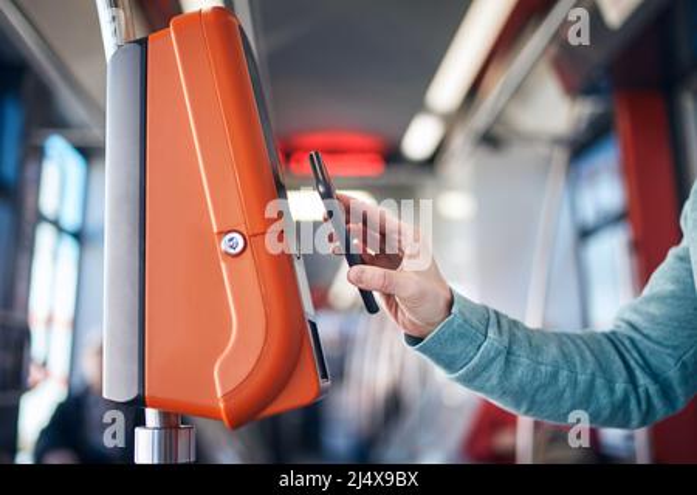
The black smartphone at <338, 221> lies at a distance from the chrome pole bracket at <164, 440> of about 233 mm.
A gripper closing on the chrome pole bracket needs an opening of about 52 mm.
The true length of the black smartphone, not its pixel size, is 141 mm.
